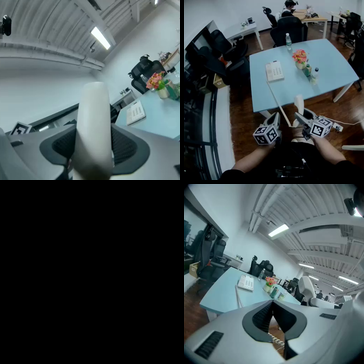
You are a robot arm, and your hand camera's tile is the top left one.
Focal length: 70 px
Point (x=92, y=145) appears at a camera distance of 76 mm.
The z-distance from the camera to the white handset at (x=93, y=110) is 98 mm.
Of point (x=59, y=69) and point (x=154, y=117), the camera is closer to point (x=154, y=117).
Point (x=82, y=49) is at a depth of 2466 mm.
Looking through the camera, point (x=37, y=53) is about 1142 mm away.
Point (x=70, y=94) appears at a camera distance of 1895 mm.
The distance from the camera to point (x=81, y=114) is 101 mm.
